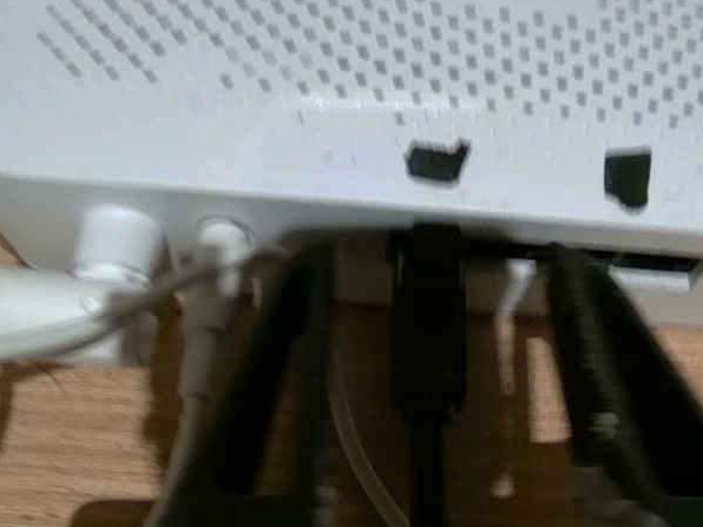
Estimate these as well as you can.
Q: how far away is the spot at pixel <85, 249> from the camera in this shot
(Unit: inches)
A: 4.9
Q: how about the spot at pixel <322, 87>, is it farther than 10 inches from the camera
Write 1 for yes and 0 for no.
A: 0
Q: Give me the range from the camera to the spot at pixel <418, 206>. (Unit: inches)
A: 4.8
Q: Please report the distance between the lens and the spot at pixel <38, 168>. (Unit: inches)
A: 4.7
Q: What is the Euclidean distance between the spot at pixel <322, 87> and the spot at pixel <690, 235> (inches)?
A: 2.6
